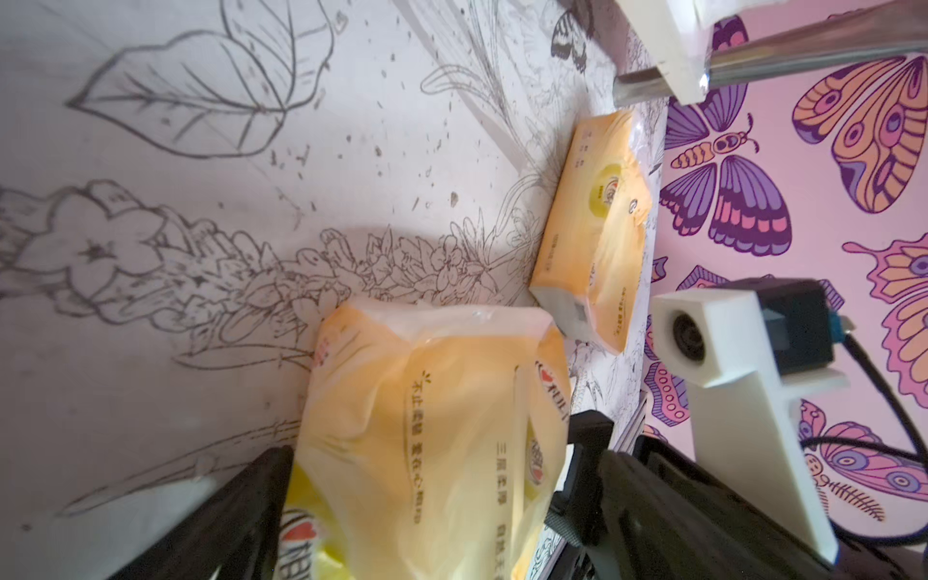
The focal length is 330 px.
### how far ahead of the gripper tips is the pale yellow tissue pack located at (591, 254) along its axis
10.6 cm

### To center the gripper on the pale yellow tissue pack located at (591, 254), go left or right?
Right

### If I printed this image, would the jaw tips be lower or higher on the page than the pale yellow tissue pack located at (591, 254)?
Lower

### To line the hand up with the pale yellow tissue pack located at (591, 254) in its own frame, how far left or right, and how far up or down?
7.9 cm right; 2.0 cm up

